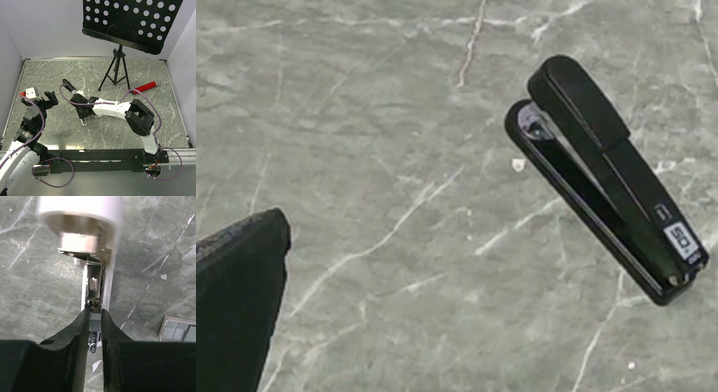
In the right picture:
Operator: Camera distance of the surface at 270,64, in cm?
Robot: 46.7 cm
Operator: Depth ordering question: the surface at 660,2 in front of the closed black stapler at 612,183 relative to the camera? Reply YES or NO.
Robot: NO
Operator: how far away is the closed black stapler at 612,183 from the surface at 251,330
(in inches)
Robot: 12.2 in
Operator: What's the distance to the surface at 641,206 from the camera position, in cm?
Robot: 41.0 cm
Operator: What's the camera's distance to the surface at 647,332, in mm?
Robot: 417 mm
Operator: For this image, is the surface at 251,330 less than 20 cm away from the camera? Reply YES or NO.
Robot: YES
